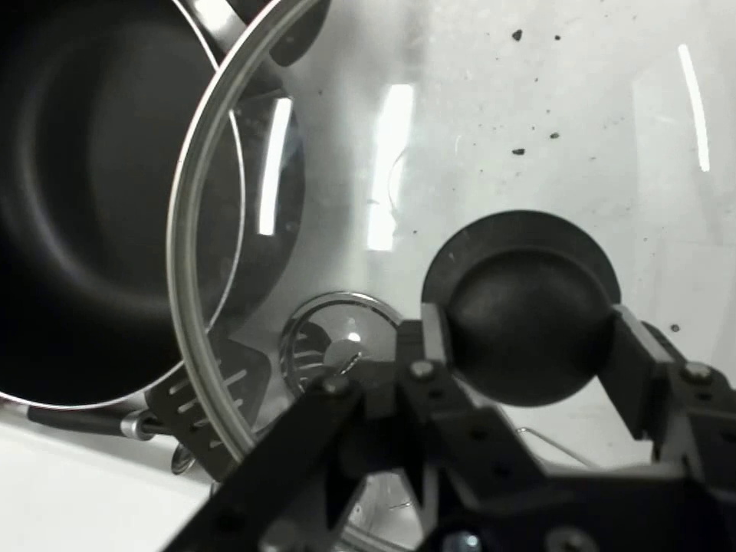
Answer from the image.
- the dark knob seen at (x=531, y=302) distance from viewpoint: 15.1 cm
- distance from camera to the spot at (x=593, y=215): 32.4 cm
- nearest pick (the spot at (x=507, y=463), the spot at (x=428, y=125)): the spot at (x=507, y=463)
- distance between the dark knob seen at (x=531, y=302) and the spot at (x=116, y=458): 40.1 cm
- camera-to-spot at (x=219, y=47) distance: 26.9 cm
- the spot at (x=111, y=506) or the spot at (x=11, y=145) farther away: the spot at (x=111, y=506)
- distance the spot at (x=219, y=47) to the spot at (x=507, y=463): 24.4 cm
- the spot at (x=116, y=458) distance to camera: 44.8 cm
